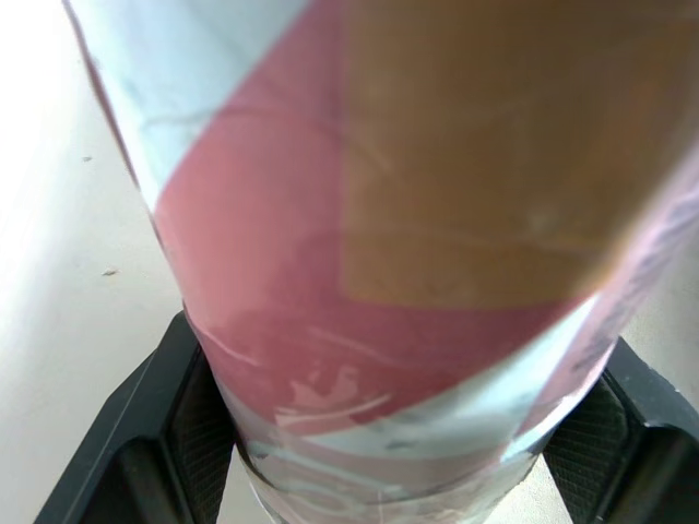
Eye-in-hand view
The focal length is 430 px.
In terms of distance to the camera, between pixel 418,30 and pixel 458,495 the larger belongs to pixel 458,495.
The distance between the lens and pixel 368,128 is 1.8 inches.
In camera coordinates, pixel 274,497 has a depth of 2.9 inches.
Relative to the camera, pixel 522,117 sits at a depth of 1.9 inches.
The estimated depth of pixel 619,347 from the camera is 2.8 inches.
